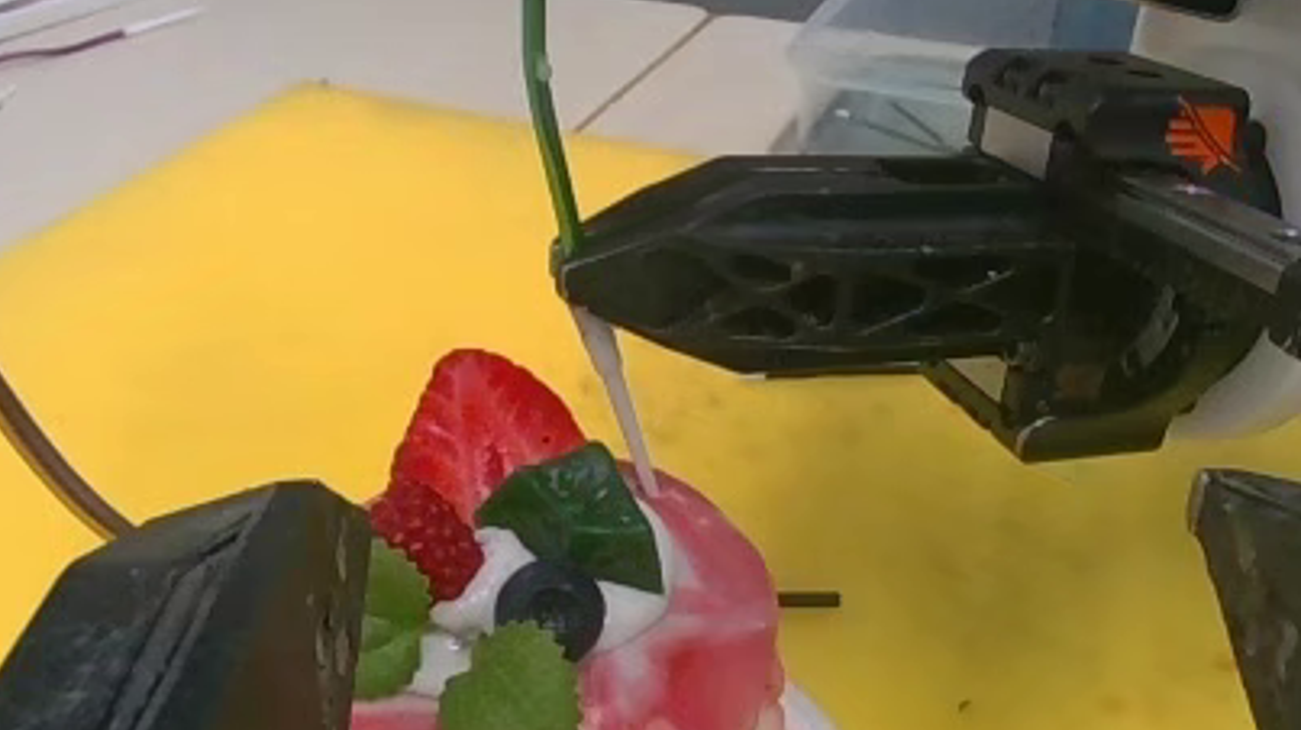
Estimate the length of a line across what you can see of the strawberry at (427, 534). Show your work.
True size ≈ 1.6 cm
Edge pixels: (389, 489), (466, 580)
Apparent size = √((466 - 389)² + (580 - 489)²) = 119 px
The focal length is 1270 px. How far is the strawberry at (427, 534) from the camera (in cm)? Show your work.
Depth = focal length · true size / apparent size = 1270 · 1.6 / 119 = 17.1 cm
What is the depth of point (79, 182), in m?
0.512
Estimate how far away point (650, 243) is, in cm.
17.2
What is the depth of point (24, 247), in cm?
43.4
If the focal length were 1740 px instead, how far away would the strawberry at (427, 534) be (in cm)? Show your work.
Depth = focal length · true size / apparent size = 1740 · 1.6 / 119 = 23.4 cm
